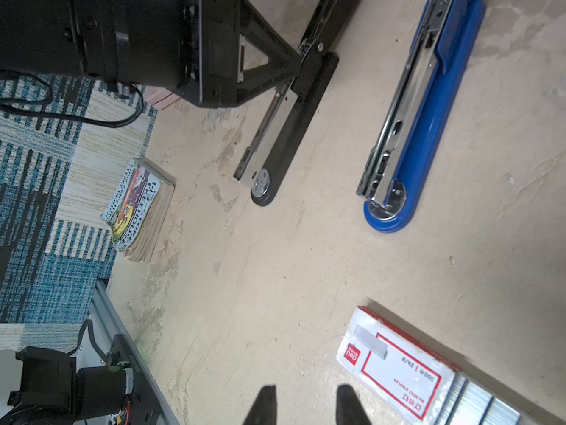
Camera-relative depth: does the black metal stapler @ [285, 136] move closer or farther to get to the flat white red-labelled box @ [392, 373]? Return JSON. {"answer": "closer"}
Does the grey staple strips @ [476, 422] appear to the left or to the right of the black metal stapler @ [285, 136] in the frame? Return JSON. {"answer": "right"}
Locate the black metal stapler @ [285, 136] first; is the flat white red-labelled box @ [392, 373] on its left or right side in the image? Return JSON. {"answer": "right"}
In terms of the image's left and right, which way does the blue metal stapler @ [421, 122] go to reach the black metal stapler @ [285, 136]? Return JSON. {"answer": "left"}
Seen from the camera, does the black metal stapler @ [285, 136] have to move closer or farther to get over to the grey staple strips @ [476, 422]? Return JSON. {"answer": "closer"}
To put the flat white red-labelled box @ [392, 373] at the black metal stapler @ [285, 136], which way in the frame must it move? Answer with up or down. Return JSON. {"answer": "up"}
Starting at the flat white red-labelled box @ [392, 373] in the picture, would you move down or up to reach the blue metal stapler @ [421, 122]? Return JSON. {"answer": "up"}
Look at the black metal stapler @ [285, 136]. Is the blue metal stapler @ [421, 122] closer to the camera than that, or farther? Return JSON. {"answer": "closer"}
